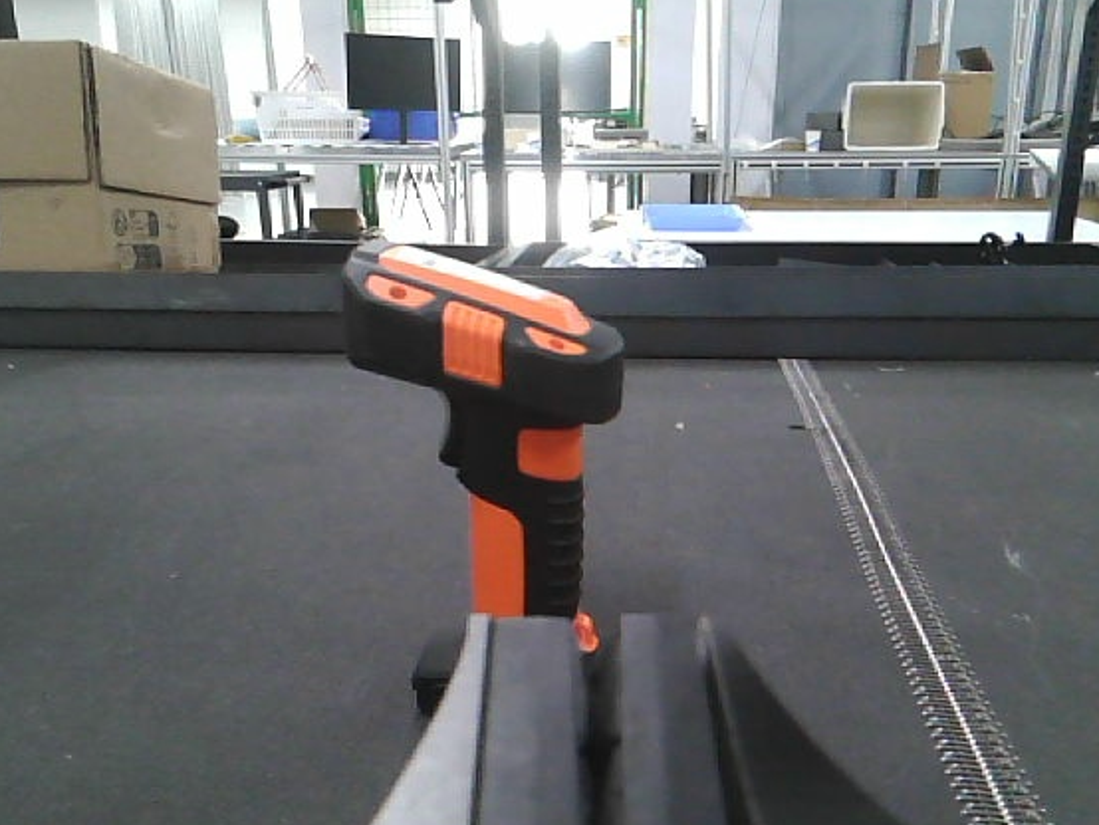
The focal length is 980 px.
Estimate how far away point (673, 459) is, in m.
0.683
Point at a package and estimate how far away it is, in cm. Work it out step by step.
Pixel: (90, 171)
Edge pixels: (90, 46), (90, 268)
Apparent size = 268 - 46 = 222 px
Physical size ~ 21.4 cm
Distance = focal length * physical size / apparent size = 980 * 21.4 / 222 = 94.5 cm
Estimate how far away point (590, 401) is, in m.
0.350
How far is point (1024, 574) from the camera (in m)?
0.515
